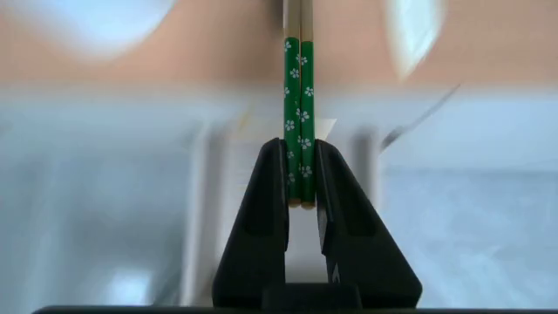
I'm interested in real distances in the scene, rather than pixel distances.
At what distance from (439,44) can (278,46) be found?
160 mm

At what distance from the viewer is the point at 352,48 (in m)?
0.292

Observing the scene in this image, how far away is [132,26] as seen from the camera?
0.305 metres

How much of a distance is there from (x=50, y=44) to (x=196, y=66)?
0.612ft

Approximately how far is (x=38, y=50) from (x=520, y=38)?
51.9 centimetres

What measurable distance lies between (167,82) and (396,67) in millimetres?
239

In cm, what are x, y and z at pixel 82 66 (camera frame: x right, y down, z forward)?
(-22.4, -10.5, 32.9)

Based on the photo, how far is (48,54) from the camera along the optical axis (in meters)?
0.337

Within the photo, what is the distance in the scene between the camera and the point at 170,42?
0.318 metres

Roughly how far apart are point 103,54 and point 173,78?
0.092m

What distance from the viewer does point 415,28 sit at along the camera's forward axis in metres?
0.279

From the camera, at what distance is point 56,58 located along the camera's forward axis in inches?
13.18

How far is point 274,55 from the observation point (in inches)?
11.95

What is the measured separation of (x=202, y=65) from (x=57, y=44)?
18.3 centimetres

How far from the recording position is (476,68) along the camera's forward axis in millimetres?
274

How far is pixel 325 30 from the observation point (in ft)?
0.981

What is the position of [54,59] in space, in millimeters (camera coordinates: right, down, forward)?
(-261, -115, 335)

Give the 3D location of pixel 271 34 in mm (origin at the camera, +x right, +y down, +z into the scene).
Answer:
(-6, -132, 307)
